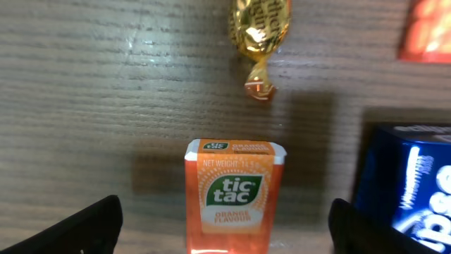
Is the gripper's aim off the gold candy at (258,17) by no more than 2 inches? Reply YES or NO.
NO
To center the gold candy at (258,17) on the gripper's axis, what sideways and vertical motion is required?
The gripper should go 1.1 centimeters to the right and 7.4 centimeters up.
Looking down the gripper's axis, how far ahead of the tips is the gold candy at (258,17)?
That'd be 0.9 centimeters.
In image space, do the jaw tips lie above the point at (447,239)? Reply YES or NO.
YES.
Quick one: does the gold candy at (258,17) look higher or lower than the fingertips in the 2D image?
In the 2D image, the gold candy at (258,17) appears higher than the fingertips.
